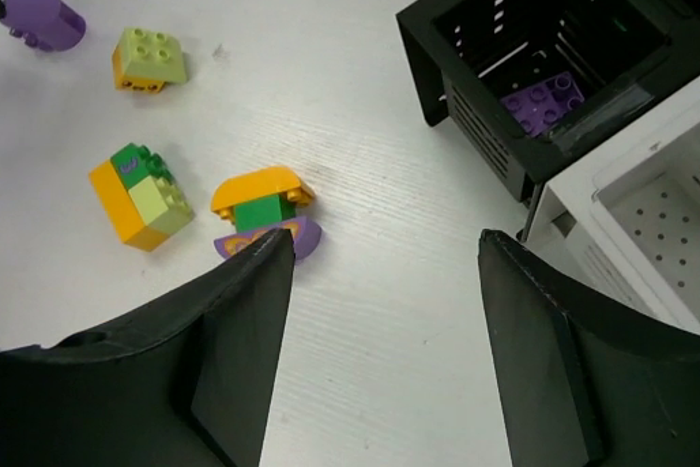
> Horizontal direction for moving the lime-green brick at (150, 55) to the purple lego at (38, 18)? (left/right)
left
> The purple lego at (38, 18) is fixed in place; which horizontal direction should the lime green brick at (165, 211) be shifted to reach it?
left
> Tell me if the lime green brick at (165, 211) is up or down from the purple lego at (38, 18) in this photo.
down
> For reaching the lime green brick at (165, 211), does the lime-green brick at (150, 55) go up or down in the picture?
down
